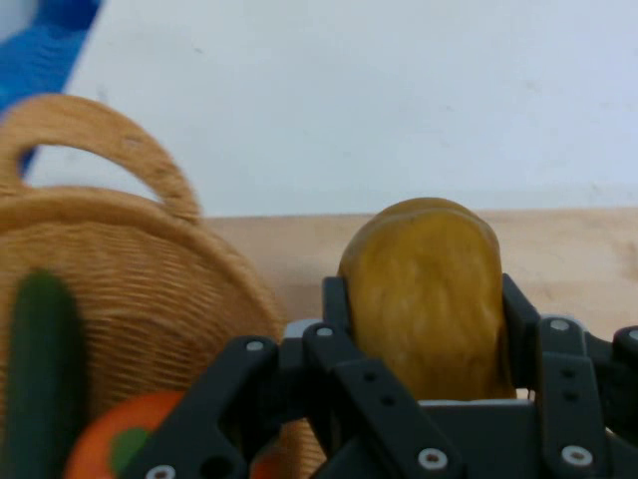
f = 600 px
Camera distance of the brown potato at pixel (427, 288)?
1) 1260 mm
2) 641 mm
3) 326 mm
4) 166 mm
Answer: 4
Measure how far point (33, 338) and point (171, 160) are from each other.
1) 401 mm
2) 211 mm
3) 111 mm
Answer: 3
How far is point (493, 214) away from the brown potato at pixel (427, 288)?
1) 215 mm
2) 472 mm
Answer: 1
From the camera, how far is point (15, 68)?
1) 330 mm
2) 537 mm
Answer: 2
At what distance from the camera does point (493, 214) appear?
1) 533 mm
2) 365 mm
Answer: 2
